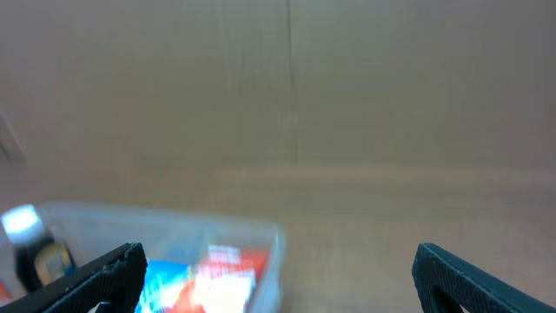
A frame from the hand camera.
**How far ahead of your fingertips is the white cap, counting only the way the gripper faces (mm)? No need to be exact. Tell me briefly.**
173 millimetres forward.

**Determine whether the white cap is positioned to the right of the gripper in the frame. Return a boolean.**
False

